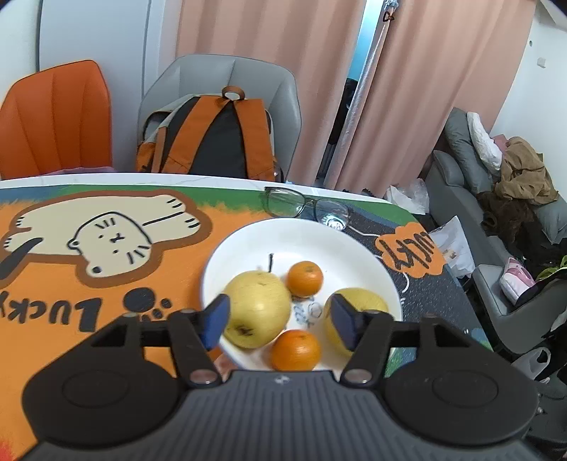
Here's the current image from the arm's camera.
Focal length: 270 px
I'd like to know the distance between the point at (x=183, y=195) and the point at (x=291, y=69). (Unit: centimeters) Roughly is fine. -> 120 cm
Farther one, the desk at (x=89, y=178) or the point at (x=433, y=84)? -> the point at (x=433, y=84)
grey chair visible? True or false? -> true
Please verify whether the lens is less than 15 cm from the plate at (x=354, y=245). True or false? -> false
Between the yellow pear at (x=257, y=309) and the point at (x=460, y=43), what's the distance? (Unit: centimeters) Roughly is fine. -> 201 cm
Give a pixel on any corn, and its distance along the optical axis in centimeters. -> not found
